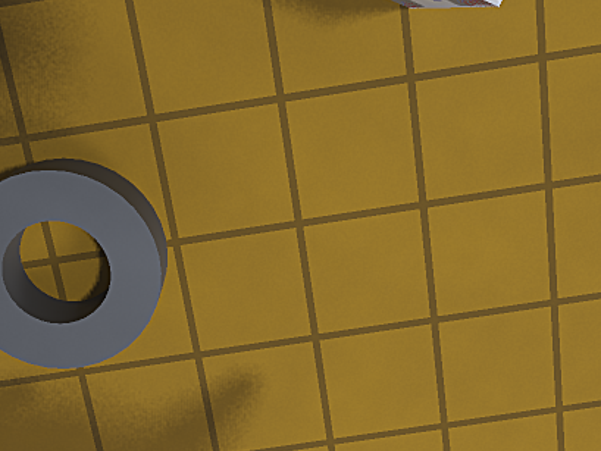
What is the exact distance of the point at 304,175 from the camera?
0.245 m

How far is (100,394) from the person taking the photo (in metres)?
0.260

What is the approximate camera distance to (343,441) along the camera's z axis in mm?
270

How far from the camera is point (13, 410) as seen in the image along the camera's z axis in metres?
0.259

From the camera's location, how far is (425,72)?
0.239 meters

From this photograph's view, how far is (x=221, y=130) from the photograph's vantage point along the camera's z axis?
23.9 centimetres

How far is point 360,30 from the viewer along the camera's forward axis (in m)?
0.234

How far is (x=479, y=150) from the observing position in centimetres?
24.6

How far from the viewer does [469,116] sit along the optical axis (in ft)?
0.797
